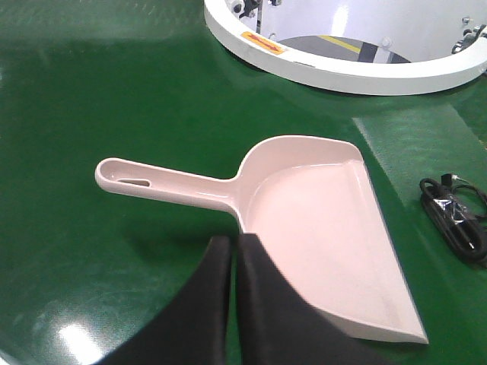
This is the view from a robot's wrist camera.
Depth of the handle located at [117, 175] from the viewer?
About 32.4 cm
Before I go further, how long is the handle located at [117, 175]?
About 12.0 cm
